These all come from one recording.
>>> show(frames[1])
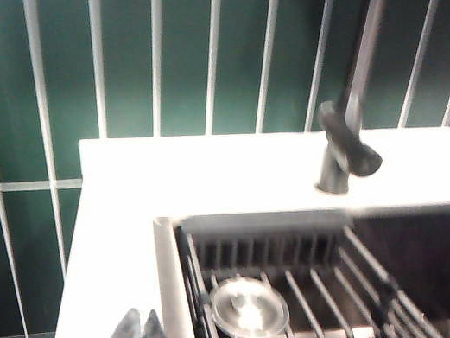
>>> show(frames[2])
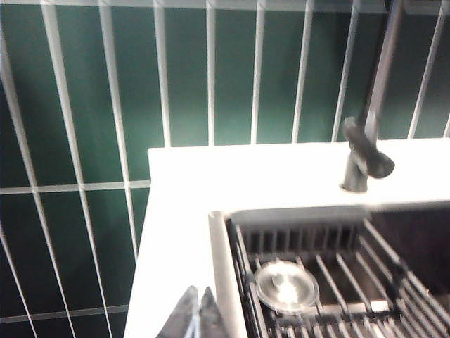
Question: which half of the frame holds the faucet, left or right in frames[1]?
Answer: Right

